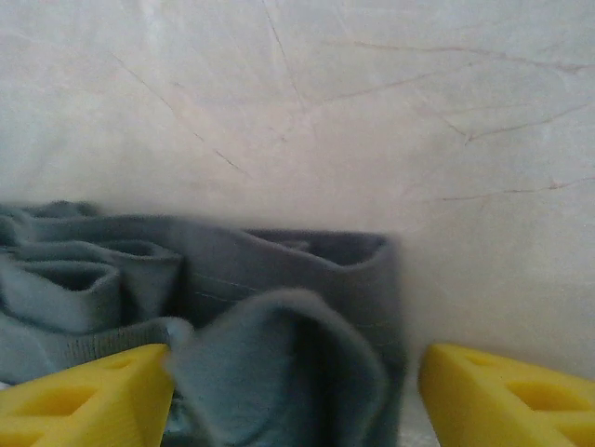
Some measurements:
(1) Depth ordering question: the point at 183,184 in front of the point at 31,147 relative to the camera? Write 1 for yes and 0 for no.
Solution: 1
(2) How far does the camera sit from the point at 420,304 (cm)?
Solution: 9.0
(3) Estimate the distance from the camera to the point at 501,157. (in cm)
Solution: 7.9
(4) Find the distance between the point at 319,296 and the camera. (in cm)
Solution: 8.8
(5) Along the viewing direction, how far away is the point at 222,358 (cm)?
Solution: 8.3
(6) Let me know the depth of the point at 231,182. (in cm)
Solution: 10.7
